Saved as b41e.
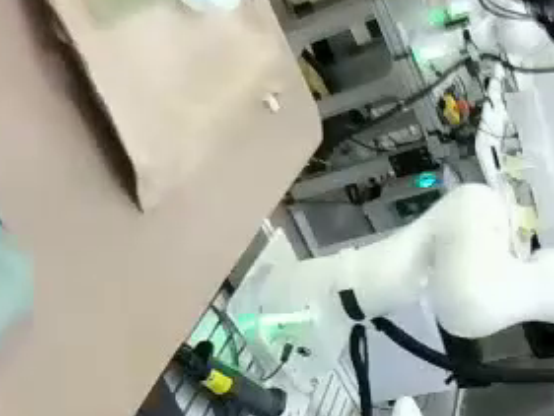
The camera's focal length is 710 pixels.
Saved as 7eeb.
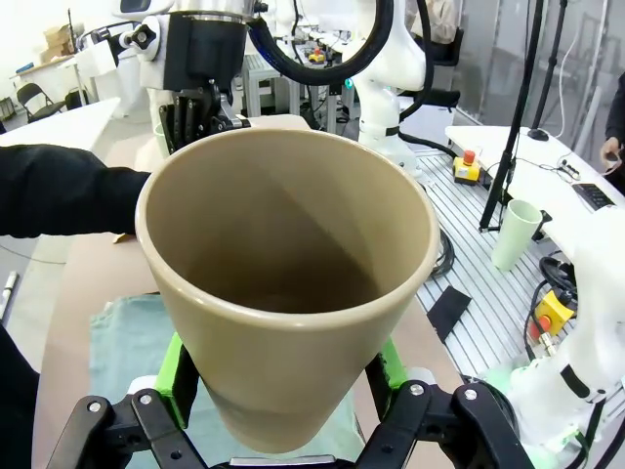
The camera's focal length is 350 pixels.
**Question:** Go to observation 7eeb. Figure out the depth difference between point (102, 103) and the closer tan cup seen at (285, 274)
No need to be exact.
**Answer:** Point (102, 103) is farther by 115 centimetres.

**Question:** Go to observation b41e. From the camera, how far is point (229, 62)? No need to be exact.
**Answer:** About 90 centimetres from the camera.

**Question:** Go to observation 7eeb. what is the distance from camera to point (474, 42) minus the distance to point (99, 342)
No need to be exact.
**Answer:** 258 centimetres more distance.

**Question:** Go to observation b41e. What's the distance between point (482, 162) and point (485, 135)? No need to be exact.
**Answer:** Straight line: 15 centimetres.

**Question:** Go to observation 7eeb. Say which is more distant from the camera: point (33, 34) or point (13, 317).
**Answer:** Point (33, 34) is further.

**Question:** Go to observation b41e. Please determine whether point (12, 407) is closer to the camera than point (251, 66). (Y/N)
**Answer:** Y

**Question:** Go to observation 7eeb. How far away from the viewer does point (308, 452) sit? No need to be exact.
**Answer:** Maybe 35 centimetres.

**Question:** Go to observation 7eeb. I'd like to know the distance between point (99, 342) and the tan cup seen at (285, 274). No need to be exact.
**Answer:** ~44 centimetres

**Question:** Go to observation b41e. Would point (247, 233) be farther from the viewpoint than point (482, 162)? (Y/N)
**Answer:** N

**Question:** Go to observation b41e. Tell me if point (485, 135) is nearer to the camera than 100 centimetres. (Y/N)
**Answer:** N

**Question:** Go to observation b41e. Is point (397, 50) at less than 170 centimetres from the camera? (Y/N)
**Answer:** N

